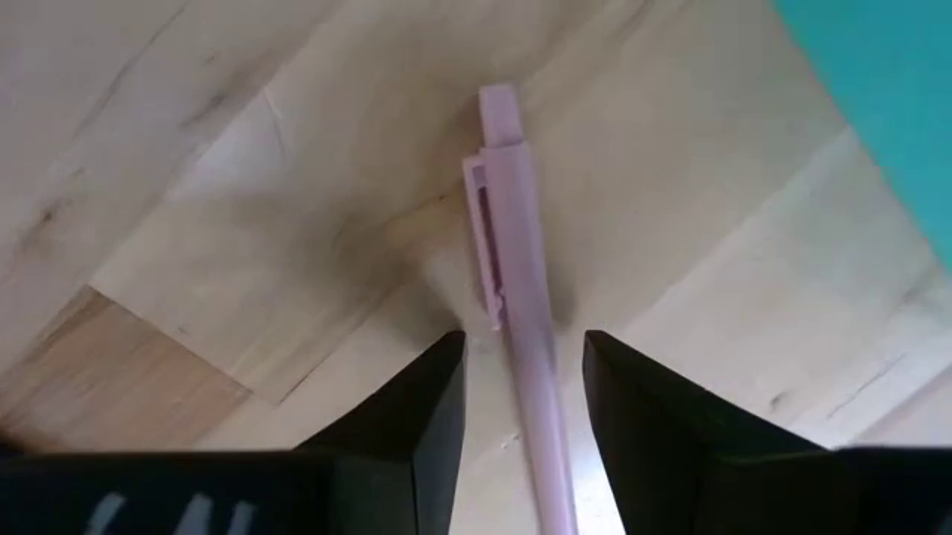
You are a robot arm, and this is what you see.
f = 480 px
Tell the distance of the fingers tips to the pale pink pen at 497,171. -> Distance is 41 mm.
